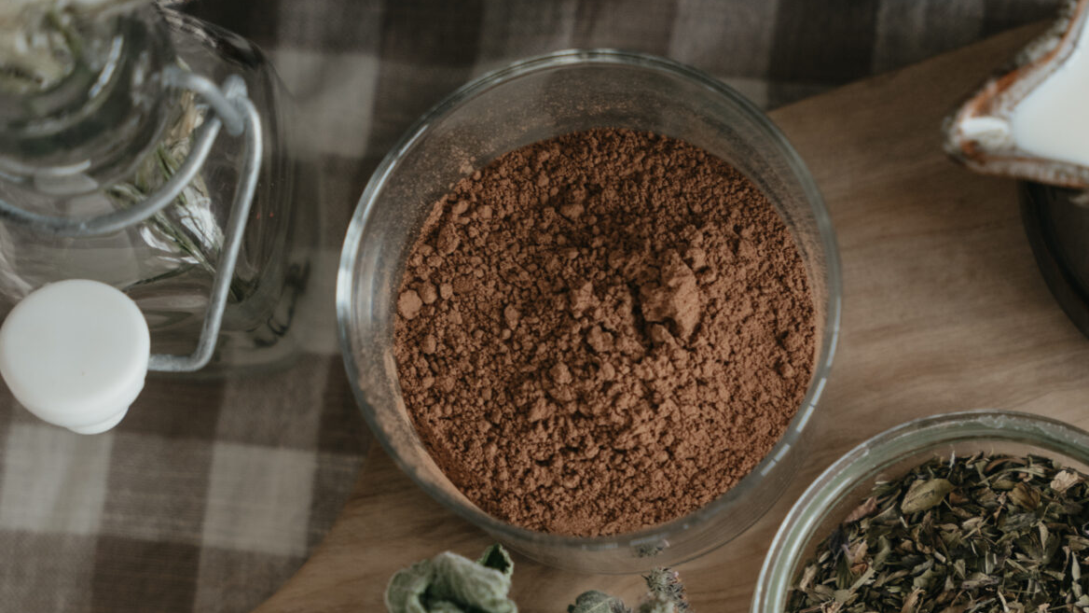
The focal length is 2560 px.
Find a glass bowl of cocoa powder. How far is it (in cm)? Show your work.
Pixel: (595, 308)
Endpoints: (518, 64), (671, 562)
Apparent size = √((671 - 518)² + (562 - 64)²) = 521 px
True size ≈ 8.1 cm
Distance = focal length × true size / apparent size = 2560 × 8.1 / 521 = 39.8 cm
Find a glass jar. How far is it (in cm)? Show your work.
Pixel: (528, 122)
Endpoints: (543, 55), (619, 566)
Apparent size = √((619 - 543)² + (566 - 55)²) = 517 px
True size ≈ 8.3 cm
Distance = focal length × true size / apparent size = 2560 × 8.3 / 517 = 41.1 cm
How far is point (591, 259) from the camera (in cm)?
39.7
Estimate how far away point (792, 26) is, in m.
0.448
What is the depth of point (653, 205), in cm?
40.1
